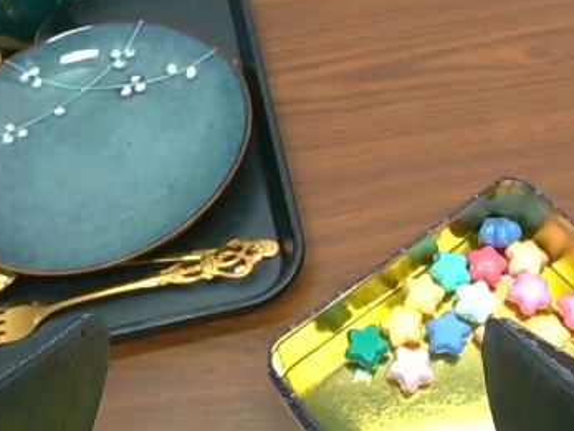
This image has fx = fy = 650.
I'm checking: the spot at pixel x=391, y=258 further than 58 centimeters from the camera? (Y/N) N
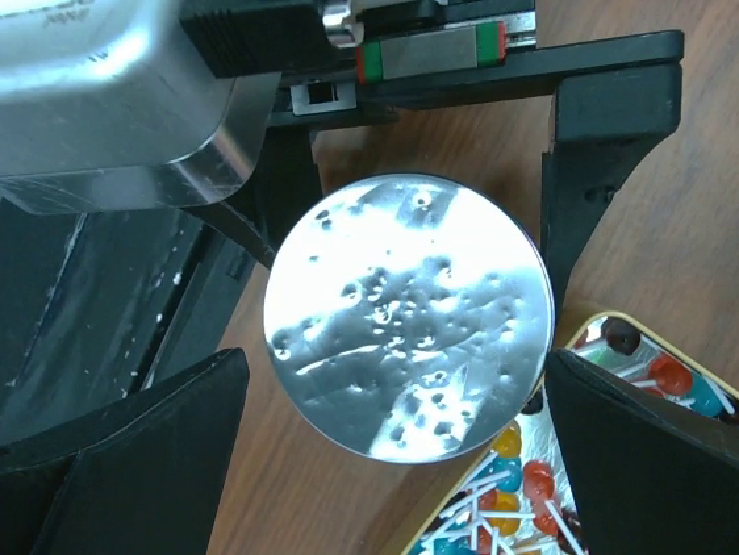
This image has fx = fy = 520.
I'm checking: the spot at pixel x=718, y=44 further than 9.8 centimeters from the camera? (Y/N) Y
